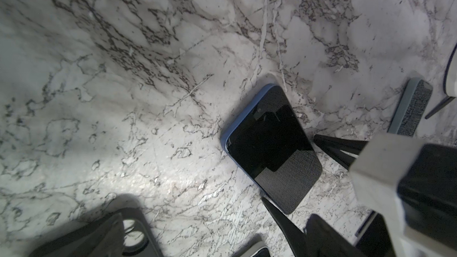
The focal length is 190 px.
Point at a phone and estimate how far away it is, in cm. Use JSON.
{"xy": [265, 142], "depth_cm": 17.0}
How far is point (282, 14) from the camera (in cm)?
15.5
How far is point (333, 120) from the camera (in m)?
0.23
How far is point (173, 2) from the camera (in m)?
0.12
